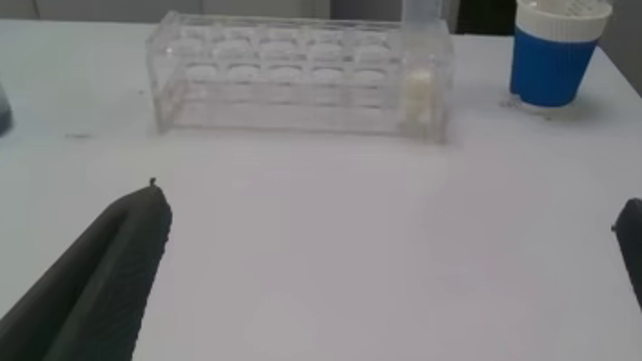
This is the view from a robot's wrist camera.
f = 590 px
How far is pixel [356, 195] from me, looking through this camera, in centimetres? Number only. 42.0
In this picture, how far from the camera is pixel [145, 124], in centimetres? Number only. 50.6
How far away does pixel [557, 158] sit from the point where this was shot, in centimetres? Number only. 46.2
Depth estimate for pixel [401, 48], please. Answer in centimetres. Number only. 46.4
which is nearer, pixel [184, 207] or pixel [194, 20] pixel [184, 207]
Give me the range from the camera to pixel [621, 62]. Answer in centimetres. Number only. 154.5
